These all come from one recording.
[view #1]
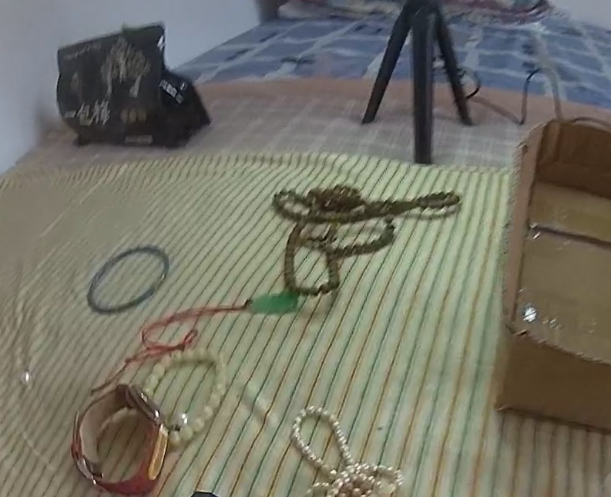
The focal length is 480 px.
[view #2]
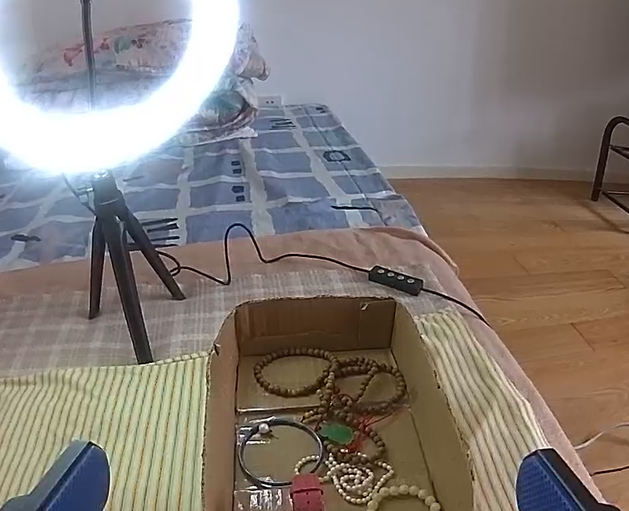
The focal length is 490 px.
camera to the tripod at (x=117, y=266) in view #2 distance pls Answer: I'd say 47.2 cm.
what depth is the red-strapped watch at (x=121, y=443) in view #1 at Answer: I'd say 23.9 cm.
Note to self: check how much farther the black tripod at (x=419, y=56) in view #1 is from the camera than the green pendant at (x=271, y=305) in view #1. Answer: The black tripod at (x=419, y=56) in view #1 is 10.9 cm farther back.
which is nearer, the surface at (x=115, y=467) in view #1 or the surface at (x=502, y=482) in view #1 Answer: It's the surface at (x=502, y=482) in view #1.
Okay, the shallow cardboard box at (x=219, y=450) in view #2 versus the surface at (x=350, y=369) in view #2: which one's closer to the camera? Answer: Looks like the shallow cardboard box at (x=219, y=450) in view #2.
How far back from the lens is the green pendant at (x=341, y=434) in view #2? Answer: About 38.9 cm.
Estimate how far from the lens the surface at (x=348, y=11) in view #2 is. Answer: Roughly 158.4 cm.
